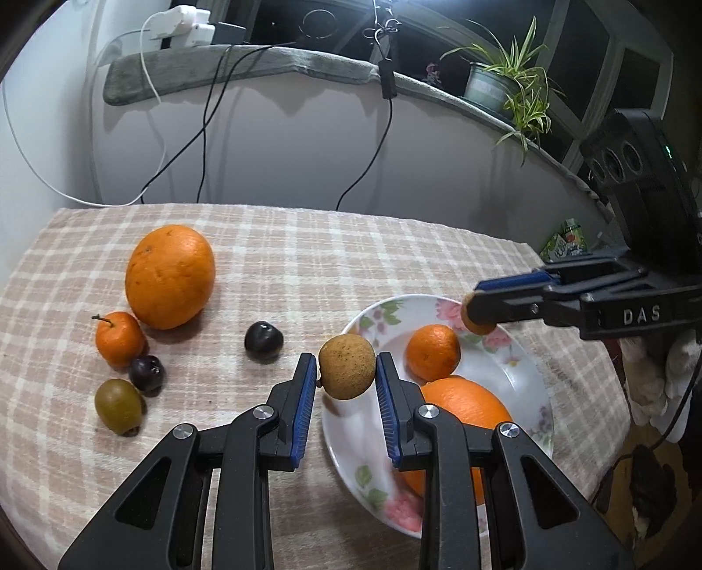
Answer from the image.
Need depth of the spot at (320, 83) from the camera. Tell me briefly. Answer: 12.3 inches or so.
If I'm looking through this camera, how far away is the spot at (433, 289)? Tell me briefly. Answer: 10.6 inches from the camera.
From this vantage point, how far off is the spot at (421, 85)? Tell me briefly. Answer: The camera is 13.0 inches from the spot at (421, 85).
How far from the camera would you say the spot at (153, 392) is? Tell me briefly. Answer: Around 5.2 inches.
